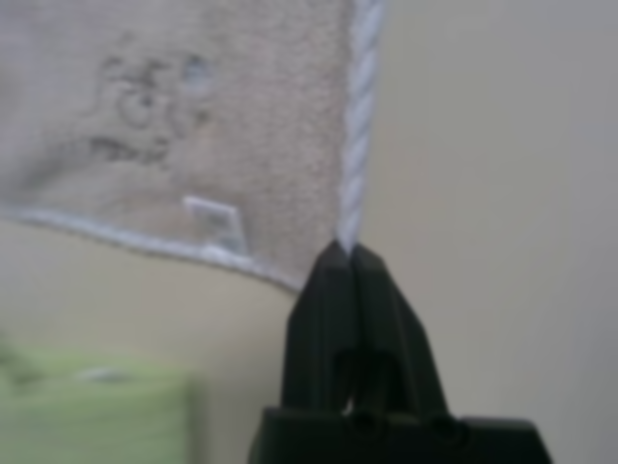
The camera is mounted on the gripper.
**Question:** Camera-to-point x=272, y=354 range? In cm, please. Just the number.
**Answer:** 19

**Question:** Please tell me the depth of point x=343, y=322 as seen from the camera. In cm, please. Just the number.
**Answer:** 9

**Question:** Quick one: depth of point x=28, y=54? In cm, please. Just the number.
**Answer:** 17

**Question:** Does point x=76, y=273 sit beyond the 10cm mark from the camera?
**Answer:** Yes

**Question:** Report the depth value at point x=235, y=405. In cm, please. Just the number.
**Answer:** 19

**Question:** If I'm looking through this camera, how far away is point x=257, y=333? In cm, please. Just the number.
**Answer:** 19

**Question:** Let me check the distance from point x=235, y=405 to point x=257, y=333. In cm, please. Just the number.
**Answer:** 4

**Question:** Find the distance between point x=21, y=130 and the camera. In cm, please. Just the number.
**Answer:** 18

